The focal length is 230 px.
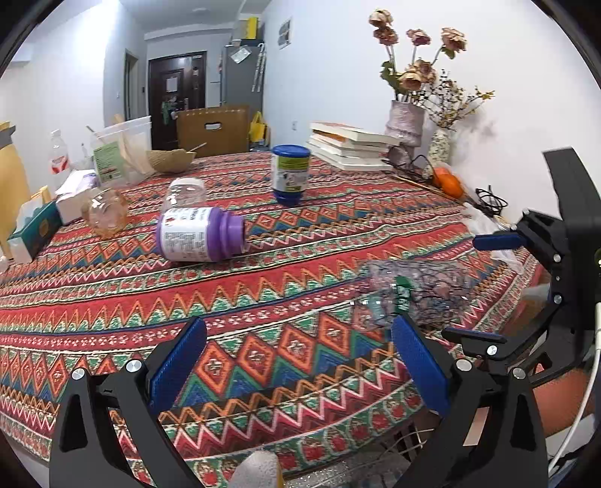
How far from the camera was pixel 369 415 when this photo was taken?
0.13 m

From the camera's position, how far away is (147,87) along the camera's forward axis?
113.60 inches

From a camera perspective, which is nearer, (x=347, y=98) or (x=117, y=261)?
(x=117, y=261)

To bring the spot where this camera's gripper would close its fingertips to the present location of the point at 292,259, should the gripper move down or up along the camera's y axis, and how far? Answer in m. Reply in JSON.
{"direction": "up", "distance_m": 0.026}

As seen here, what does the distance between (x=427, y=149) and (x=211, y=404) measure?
879 millimetres

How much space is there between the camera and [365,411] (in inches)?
5.30

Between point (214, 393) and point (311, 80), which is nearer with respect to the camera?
point (214, 393)

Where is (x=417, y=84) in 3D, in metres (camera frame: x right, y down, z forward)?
(0.315, -0.442, 0.429)

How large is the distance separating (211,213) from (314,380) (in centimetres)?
18.8

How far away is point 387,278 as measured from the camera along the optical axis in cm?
17.0

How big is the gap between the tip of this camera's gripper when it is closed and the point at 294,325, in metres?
0.08

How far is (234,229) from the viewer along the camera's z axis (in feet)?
0.77

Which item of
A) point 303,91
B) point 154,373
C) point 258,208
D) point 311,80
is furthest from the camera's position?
point 303,91

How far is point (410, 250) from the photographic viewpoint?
0.986ft

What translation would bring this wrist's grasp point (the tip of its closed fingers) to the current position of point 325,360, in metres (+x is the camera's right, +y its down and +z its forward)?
(0.022, 0.053, 0.041)

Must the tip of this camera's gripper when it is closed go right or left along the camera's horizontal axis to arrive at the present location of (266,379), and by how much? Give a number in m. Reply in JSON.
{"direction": "left", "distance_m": 0.023}

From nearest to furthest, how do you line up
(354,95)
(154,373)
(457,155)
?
(154,373) → (457,155) → (354,95)

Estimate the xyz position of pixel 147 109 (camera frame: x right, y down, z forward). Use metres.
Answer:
(-2.940, -2.793, 3.138)

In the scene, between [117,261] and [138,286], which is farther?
[117,261]

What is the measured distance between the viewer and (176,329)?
0.18 meters

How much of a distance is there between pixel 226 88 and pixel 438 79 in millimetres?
2736

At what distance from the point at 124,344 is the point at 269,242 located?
0.21 meters

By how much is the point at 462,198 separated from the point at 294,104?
1.75 meters

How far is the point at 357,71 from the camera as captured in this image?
0.94 metres

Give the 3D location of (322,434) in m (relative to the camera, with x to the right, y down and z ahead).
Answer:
(0.017, 0.124, 0.121)

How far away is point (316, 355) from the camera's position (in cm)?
17.5

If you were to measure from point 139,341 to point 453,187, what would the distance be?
2.340ft
